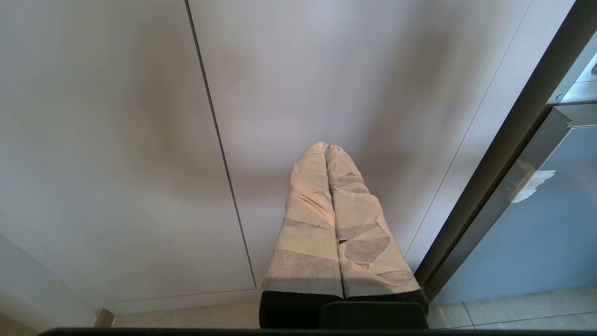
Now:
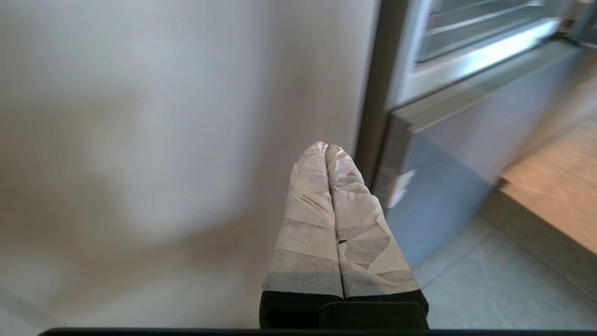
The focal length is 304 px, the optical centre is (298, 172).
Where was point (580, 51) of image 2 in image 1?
out of view
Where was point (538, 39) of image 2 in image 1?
hidden
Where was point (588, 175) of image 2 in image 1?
out of view
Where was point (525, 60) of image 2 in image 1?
hidden
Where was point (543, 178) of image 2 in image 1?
hidden
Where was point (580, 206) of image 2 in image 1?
out of view
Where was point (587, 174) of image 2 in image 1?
out of view
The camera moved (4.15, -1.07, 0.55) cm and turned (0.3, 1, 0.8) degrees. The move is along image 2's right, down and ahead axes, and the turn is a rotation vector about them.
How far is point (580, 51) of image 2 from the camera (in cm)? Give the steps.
Match in image 1: out of view, so can't triangulate
Depth by eye ~ 70.0 cm
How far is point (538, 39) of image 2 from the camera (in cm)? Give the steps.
Match in image 1: hidden, so can't triangulate
Depth by eye ~ 68.3 cm
